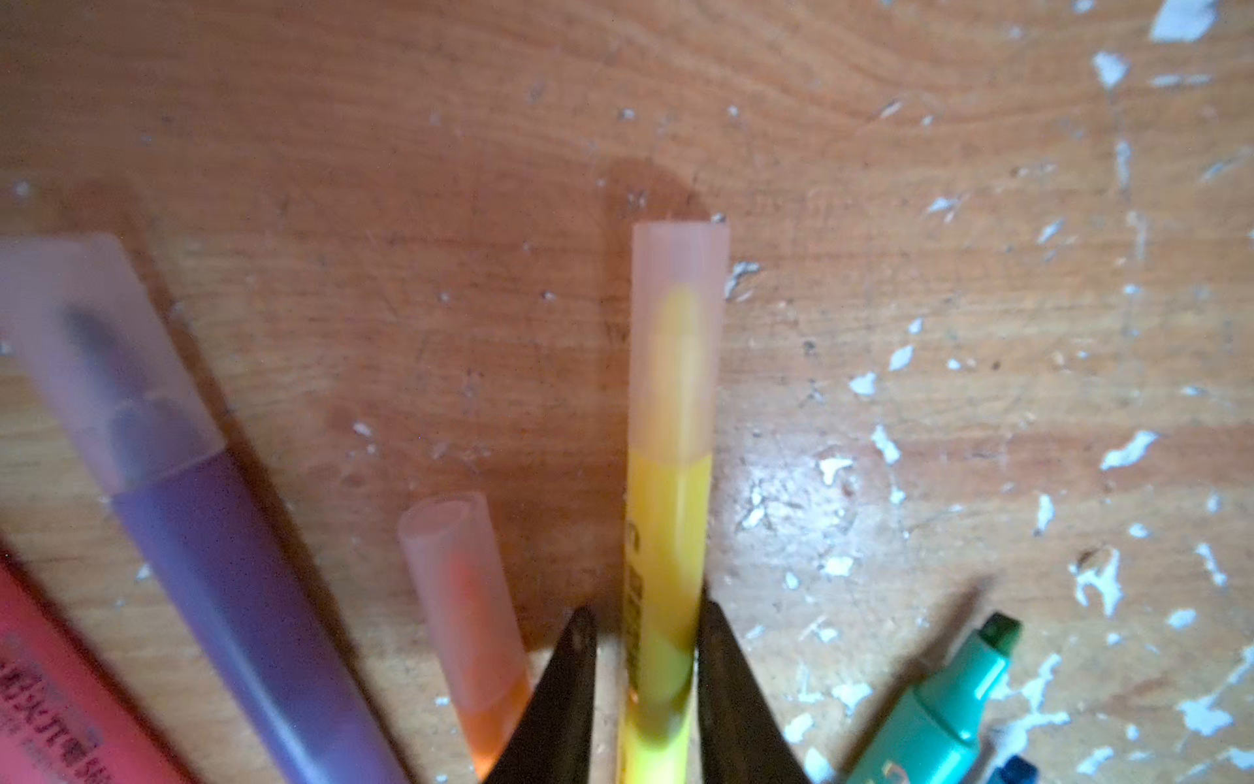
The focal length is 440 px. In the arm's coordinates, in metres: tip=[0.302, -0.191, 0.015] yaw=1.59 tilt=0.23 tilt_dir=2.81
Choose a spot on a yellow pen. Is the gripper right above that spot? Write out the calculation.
Yellow pen: pixel (667, 542)
Spot straight below the gripper: (635, 627)
Error right in the picture: about 0.005 m
Error up in the picture: about 0.028 m
Picture right, in the arm's axes = (cos(yaw), sin(yaw)) = (cos(1.59), sin(1.59)) = (-0.019, 1.000)
Picture up, in the arm's axes = (-sin(yaw), cos(yaw)) = (-1.000, -0.019)
Move = error right * picture right + error up * picture up = 0.005 * (-0.019, 1.000) + 0.028 * (-1.000, -0.019) = (-0.028, 0.004) m
New position = tip + move = (0.302, -0.191) + (-0.028, 0.004) = (0.274, -0.187) m
Length of the move = sqrt((-0.028)^2 + 0.004^2) = 0.028 m
Lined up (within 0.02 m)? 0.028 >= 0.02, so no
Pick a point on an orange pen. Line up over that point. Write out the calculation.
Orange pen: pixel (492, 724)
Spot straight below the gripper: (635, 627)
Error right in the picture: about -0.029 m
Error up in the picture: about -0.009 m
Picture right, in the arm's axes = (cos(yaw), sin(yaw)) = (cos(1.59), sin(1.59)) = (-0.019, 1.000)
Picture up, in the arm's axes = (-sin(yaw), cos(yaw)) = (-1.000, -0.019)
Move = error right * picture right + error up * picture up = -0.029 * (-0.019, 1.000) + (-0.009) * (-1.000, -0.019) = (0.010, -0.029) m
New position = tip + move = (0.302, -0.191) + (0.010, -0.029) = (0.312, -0.220) m
Length of the move = sqrt(0.010^2 + (-0.029)^2) = 0.031 m
Lined up before the move (within 0.02 m)? 0.031 >= 0.02, so no
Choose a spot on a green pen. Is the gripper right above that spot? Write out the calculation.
Green pen: pixel (949, 706)
Spot straight below the gripper: (635, 627)
Error right in the picture: about 0.068 m
Error up in the picture: about -0.017 m
Picture right, in the arm's axes = (cos(yaw), sin(yaw)) = (cos(1.59), sin(1.59)) = (-0.019, 1.000)
Picture up, in the arm's axes = (-sin(yaw), cos(yaw)) = (-1.000, -0.019)
Move = error right * picture right + error up * picture up = 0.068 * (-0.019, 1.000) + (-0.017) * (-1.000, -0.019) = (0.016, 0.068) m
New position = tip + move = (0.302, -0.191) + (0.016, 0.068) = (0.318, -0.123) m
Length of the move = sqrt(0.016^2 + 0.068^2) = 0.070 m
Lined up (within 0.02 m)? 0.070 >= 0.02, so no
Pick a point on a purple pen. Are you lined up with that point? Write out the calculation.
Purple pen: pixel (237, 577)
Spot straight below the gripper: (635, 627)
Error right in the picture: about -0.071 m
Error up in the picture: about 0.022 m
Picture right, in the arm's axes = (cos(yaw), sin(yaw)) = (cos(1.59), sin(1.59)) = (-0.019, 1.000)
Picture up, in the arm's axes = (-sin(yaw), cos(yaw)) = (-1.000, -0.019)
Move = error right * picture right + error up * picture up = -0.071 * (-0.019, 1.000) + 0.022 * (-1.000, -0.019) = (-0.021, -0.071) m
New position = tip + move = (0.302, -0.191) + (-0.021, -0.071) = (0.281, -0.262) m
Length of the move = sqrt((-0.021)^2 + (-0.071)^2) = 0.074 m
Lined up (within 0.02 m)? 0.074 >= 0.02, so no
